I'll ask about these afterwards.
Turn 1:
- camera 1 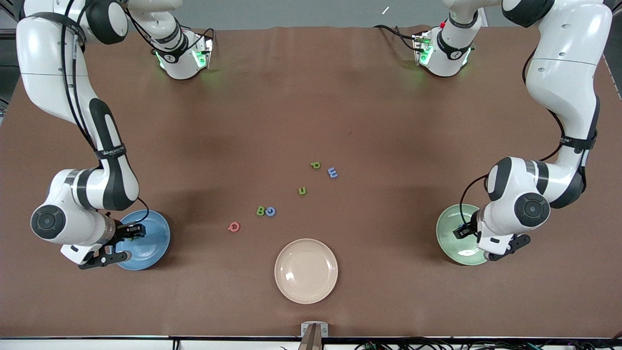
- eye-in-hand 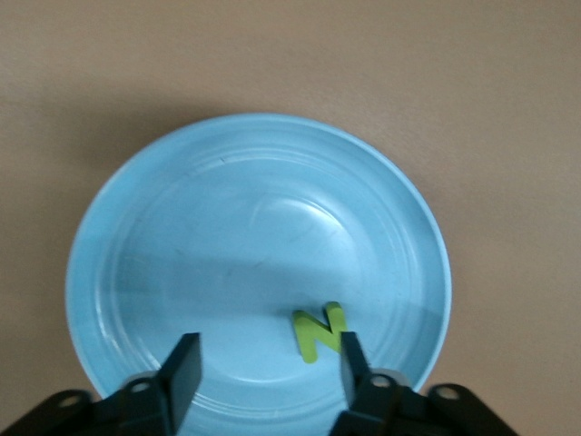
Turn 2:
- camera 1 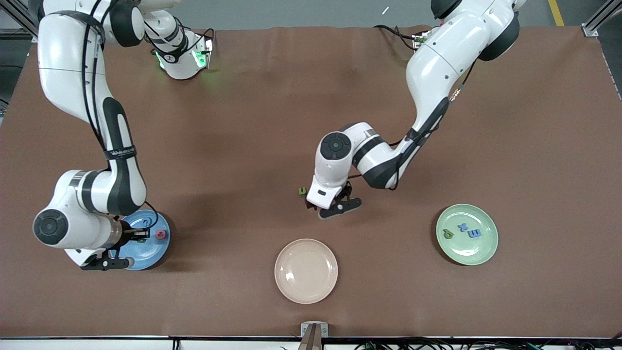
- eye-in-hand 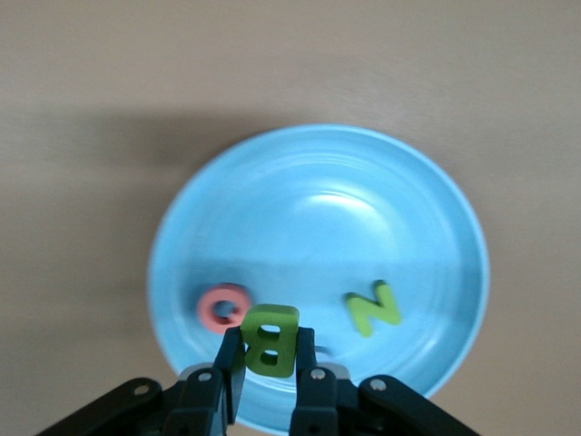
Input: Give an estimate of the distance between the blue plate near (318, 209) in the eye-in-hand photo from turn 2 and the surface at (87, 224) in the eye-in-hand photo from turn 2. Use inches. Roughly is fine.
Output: My estimate is 6 inches.
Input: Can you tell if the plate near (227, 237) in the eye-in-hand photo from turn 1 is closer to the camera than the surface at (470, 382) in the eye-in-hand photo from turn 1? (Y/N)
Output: Y
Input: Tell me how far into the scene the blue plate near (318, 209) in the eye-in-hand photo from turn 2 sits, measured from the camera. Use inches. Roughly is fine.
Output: It's about 8 inches away.
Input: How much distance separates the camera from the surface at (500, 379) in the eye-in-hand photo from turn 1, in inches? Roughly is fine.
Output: The surface at (500, 379) in the eye-in-hand photo from turn 1 sits about 9 inches away.
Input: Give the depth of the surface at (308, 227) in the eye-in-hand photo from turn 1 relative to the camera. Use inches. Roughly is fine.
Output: 8 inches, roughly.
